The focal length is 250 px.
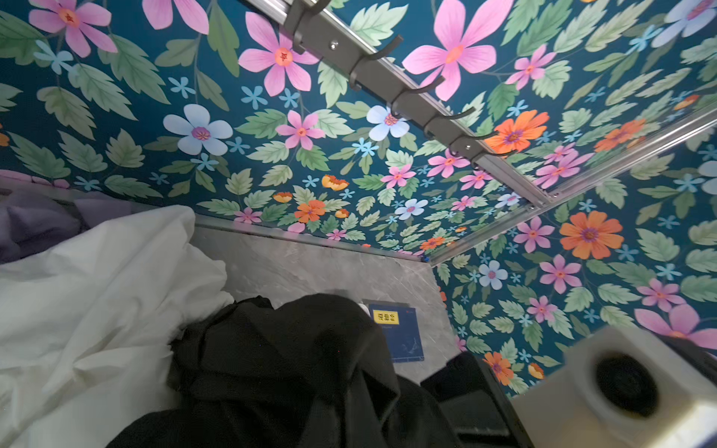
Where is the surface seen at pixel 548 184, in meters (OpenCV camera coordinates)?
(0.552, -0.106, 0.677)

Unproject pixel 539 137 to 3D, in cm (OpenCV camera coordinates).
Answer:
(39.2, -16.8, 50.0)

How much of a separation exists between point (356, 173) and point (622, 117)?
53.7cm

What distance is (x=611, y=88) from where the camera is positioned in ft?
1.399

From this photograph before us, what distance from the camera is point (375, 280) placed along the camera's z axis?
28.59 inches

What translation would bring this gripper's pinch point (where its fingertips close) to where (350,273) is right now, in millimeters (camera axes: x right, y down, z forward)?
(16, 68, 586)

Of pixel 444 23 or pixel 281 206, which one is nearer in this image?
pixel 444 23

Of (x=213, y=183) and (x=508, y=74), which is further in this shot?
(x=213, y=183)

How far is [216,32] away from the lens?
26.4 cm

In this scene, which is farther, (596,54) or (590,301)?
(590,301)

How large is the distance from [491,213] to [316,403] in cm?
84.3

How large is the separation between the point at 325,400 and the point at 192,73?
355 mm

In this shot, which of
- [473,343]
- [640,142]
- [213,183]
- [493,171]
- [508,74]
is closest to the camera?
[508,74]

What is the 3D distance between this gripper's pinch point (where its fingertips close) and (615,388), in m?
0.109

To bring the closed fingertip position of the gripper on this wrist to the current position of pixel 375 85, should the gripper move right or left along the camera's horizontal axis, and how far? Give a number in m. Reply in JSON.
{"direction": "right", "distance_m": 0.038}

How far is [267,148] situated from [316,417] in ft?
1.301

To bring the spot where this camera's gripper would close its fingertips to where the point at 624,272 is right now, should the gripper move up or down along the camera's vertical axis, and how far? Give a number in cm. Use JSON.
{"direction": "down", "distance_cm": 5.1}

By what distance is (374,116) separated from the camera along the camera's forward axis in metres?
0.391

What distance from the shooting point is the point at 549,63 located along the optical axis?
0.364 meters

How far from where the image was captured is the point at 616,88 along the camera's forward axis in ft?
1.407

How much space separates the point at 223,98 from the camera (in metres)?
0.326

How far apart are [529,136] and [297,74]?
0.460 m

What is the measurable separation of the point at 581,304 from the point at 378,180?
2.050 ft

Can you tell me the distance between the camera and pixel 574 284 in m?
0.665

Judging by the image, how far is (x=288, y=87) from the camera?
32.9 cm

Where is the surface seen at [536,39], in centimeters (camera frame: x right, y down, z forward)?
(25.5, -23.2, 33.1)

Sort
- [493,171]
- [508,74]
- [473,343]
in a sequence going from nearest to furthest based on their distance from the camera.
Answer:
1. [508,74]
2. [493,171]
3. [473,343]
